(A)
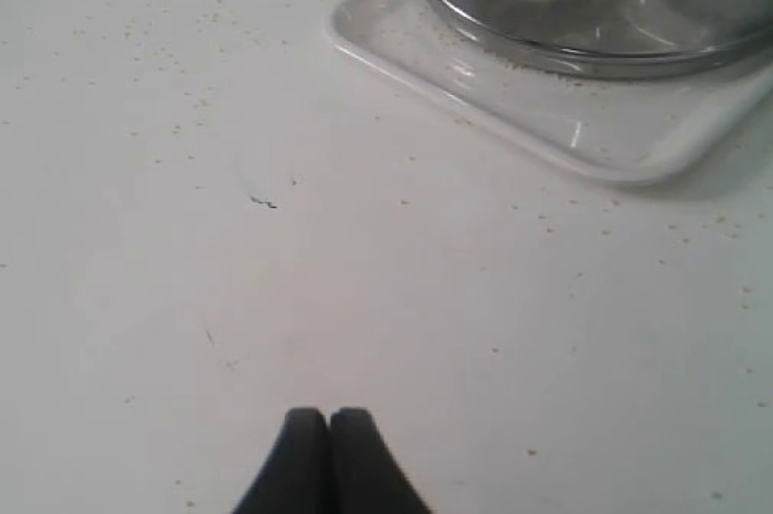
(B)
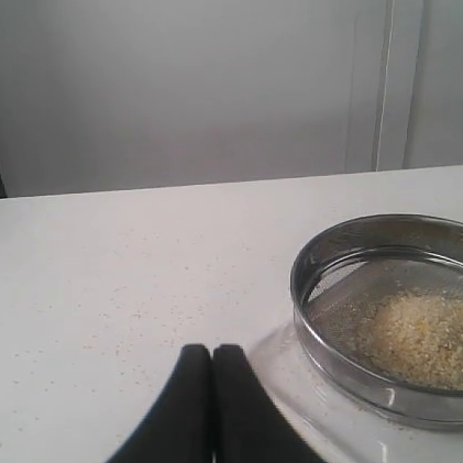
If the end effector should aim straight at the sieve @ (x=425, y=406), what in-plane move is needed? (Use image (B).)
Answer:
14.6 centimetres right, 16.1 centimetres down
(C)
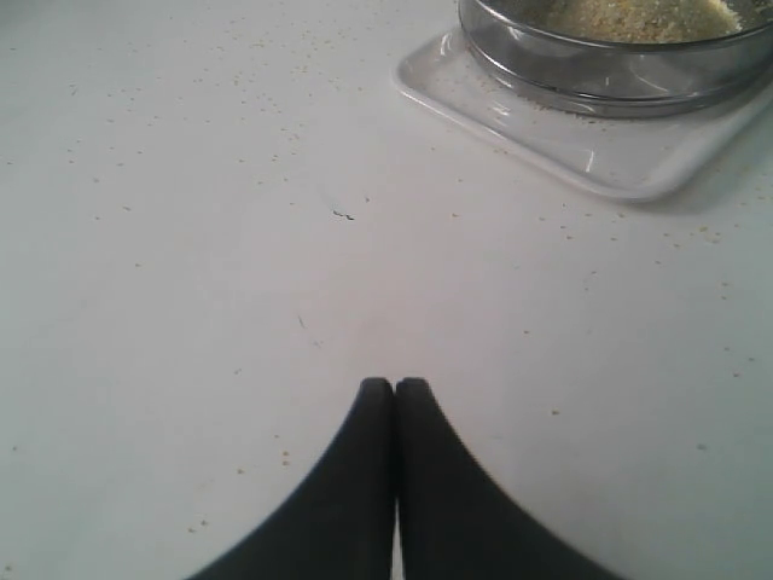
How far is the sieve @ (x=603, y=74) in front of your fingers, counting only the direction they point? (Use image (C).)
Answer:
23.0 centimetres
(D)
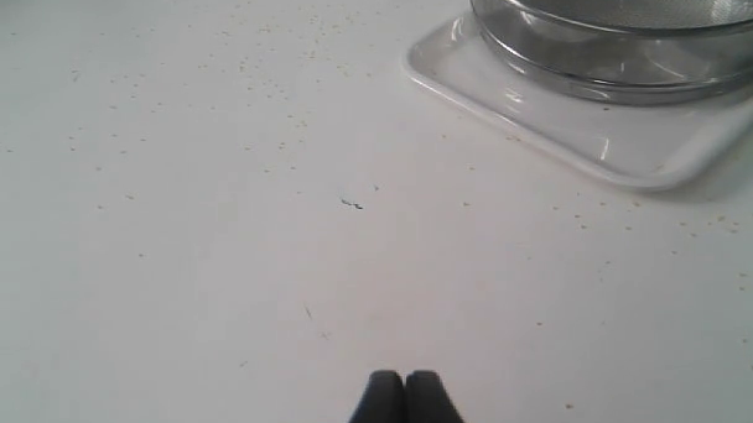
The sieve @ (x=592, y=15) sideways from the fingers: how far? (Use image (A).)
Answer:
11.2 centimetres right
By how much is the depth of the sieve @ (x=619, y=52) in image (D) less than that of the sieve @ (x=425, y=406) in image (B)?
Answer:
5.3 centimetres
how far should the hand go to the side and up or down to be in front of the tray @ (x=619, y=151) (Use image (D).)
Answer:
11.4 centimetres right, 1.0 centimetres up
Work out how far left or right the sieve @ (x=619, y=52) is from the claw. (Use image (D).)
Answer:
11.3 centimetres right
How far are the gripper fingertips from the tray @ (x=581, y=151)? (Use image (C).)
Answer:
24.7 centimetres
